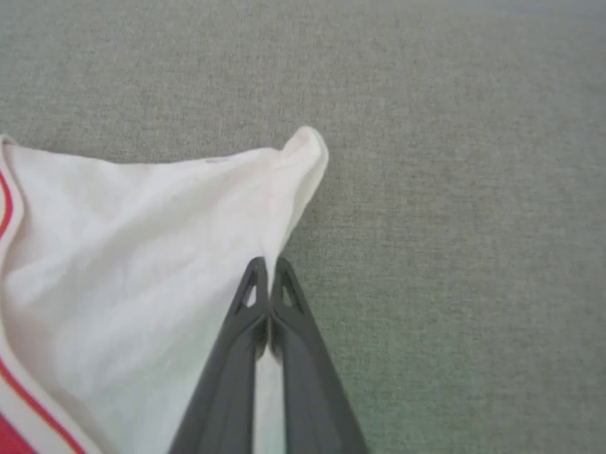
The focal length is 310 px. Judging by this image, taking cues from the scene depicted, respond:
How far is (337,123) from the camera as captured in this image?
0.146 meters

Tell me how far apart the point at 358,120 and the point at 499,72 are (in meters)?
0.084

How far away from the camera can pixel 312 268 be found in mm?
125

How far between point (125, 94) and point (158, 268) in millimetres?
89

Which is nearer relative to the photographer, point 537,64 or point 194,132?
point 194,132

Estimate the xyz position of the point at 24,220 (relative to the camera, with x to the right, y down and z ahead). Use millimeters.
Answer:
(-106, -2, 107)

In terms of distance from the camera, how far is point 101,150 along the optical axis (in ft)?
0.419

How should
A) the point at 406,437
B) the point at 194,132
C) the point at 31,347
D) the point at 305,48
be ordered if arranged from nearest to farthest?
the point at 31,347
the point at 406,437
the point at 194,132
the point at 305,48

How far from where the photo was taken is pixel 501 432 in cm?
12.1

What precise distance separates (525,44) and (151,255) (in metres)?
0.219

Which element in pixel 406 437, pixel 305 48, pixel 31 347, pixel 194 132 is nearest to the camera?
pixel 31 347

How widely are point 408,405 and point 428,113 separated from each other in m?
0.127

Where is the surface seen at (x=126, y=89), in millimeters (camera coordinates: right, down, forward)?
(-84, -66, 139)

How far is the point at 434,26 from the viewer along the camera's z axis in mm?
174

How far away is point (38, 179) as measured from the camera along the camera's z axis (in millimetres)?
112

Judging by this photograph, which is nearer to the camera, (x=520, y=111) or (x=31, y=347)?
(x=31, y=347)

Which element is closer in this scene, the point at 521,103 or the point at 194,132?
the point at 194,132

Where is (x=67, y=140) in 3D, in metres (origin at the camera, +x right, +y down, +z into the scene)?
(-0.105, -0.039, 0.127)

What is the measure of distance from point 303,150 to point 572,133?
5.37 inches

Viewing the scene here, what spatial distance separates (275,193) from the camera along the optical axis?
0.401 ft

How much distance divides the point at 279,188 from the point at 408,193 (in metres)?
0.057

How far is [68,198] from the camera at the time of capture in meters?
0.111

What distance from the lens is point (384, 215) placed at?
13.6 centimetres
